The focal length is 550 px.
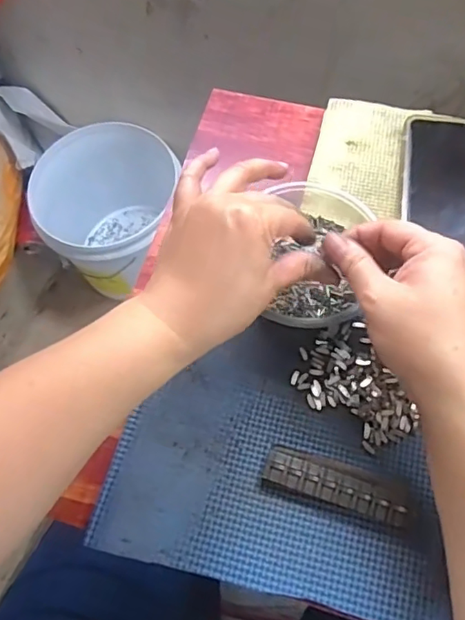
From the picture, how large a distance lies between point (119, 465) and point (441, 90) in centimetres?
55.6

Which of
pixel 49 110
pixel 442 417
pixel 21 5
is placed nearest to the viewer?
pixel 442 417

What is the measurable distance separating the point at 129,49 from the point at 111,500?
0.70m

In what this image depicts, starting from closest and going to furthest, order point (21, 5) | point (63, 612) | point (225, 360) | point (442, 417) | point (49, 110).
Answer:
1. point (442, 417)
2. point (225, 360)
3. point (63, 612)
4. point (21, 5)
5. point (49, 110)

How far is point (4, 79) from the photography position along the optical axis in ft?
3.58

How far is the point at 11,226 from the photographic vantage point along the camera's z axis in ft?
3.13

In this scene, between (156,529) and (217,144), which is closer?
(156,529)

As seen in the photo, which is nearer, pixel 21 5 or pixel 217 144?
pixel 217 144

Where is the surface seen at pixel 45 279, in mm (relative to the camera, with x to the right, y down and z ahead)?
(-379, -65, 1098)

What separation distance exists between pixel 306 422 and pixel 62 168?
0.81 m

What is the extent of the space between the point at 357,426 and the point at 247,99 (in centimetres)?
32.3

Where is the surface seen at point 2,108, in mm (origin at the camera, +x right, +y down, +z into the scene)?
(-421, -370, 967)

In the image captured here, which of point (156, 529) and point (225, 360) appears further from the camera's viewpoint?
point (225, 360)

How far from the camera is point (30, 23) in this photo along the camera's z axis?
857mm

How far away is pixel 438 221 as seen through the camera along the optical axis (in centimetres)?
43.3

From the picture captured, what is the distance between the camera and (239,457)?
1.237ft

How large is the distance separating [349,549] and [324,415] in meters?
0.08

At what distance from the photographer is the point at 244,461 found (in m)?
0.38

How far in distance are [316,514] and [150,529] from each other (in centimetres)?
10.8

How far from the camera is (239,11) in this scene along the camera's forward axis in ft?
2.20

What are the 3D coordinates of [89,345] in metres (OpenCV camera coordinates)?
(-0.079, 0.018, 0.300)

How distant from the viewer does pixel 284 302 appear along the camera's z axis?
15.55 inches

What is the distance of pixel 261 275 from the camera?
0.31 meters
